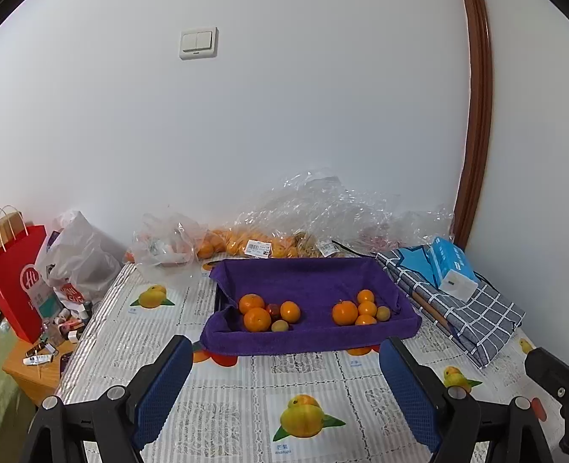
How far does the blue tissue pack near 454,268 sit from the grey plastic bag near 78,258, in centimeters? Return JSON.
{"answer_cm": 84.7}
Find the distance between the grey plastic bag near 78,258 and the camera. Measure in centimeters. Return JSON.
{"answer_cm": 48.4}
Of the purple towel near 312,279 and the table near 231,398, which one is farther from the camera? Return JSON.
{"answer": "purple towel"}
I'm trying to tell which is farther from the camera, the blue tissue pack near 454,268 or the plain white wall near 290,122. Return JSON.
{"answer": "plain white wall"}
